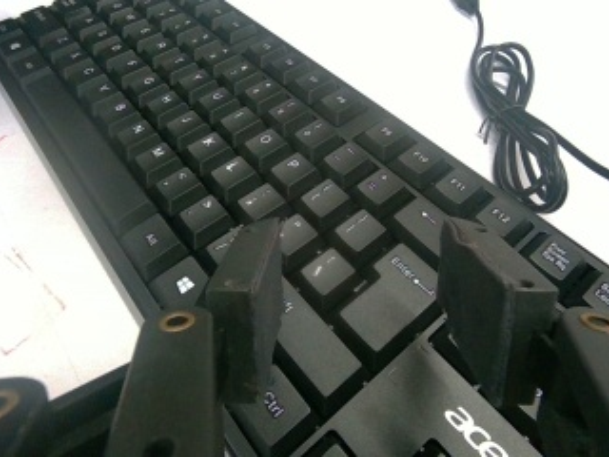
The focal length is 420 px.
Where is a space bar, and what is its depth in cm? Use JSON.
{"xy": [122, 202], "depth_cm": 15.6}
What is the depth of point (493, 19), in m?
0.267
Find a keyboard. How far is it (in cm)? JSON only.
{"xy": [202, 136], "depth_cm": 17.5}
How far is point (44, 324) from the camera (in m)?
0.147
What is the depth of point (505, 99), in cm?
20.3
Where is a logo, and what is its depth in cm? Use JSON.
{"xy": [478, 437], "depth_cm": 11.0}
